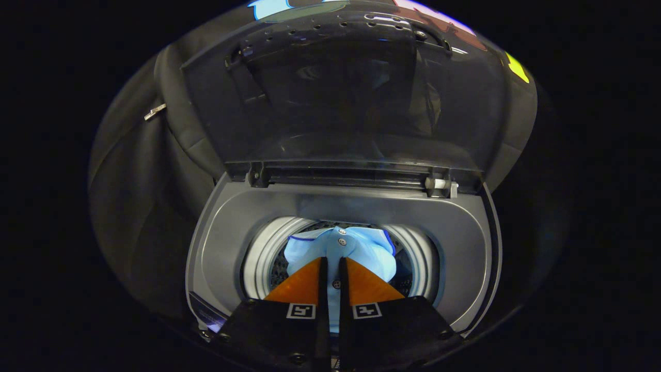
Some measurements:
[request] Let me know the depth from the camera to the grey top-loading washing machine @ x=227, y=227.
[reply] around 0.208 m
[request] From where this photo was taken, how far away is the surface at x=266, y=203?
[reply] around 0.238 m
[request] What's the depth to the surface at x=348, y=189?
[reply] around 0.205 m
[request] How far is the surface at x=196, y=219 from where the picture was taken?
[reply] around 0.710 m
